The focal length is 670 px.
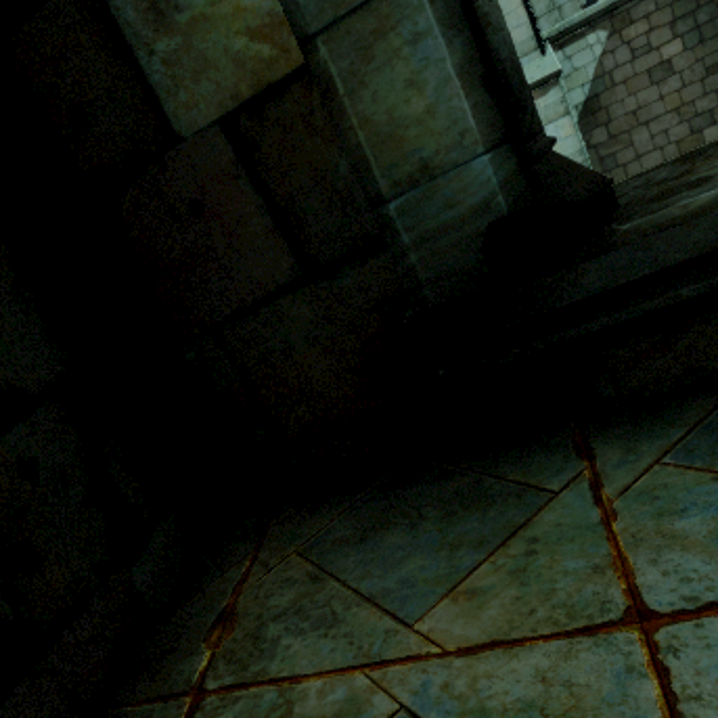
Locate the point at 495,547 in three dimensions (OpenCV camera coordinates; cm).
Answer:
(27, 39, 142)

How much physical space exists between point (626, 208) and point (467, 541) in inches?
33.0

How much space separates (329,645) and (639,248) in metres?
1.04

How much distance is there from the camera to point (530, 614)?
122cm

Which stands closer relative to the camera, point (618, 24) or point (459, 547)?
point (459, 547)

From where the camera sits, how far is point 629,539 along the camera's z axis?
51.3 inches

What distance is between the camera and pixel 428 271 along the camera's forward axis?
1.67 m

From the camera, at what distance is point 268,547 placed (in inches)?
70.5

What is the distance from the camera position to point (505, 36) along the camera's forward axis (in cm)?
159

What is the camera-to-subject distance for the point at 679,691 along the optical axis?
3.23 ft

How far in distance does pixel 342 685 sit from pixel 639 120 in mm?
16695

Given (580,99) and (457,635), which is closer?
(457,635)

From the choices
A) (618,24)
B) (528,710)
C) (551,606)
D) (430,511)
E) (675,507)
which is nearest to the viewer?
(528,710)

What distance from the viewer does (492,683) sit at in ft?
3.62

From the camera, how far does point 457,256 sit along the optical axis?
1647 mm

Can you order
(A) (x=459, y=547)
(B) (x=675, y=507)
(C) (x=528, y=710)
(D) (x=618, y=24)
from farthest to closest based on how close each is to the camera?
1. (D) (x=618, y=24)
2. (A) (x=459, y=547)
3. (B) (x=675, y=507)
4. (C) (x=528, y=710)

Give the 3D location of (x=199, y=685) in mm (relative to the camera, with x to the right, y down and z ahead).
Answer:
(-346, 711, 1364)

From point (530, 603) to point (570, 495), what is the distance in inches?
12.6

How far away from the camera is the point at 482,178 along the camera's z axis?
1.58 meters

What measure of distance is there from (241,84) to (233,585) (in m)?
1.23

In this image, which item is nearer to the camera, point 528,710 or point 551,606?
point 528,710

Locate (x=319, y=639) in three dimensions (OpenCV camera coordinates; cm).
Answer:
(-9, 59, 136)

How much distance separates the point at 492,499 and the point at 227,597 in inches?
27.4
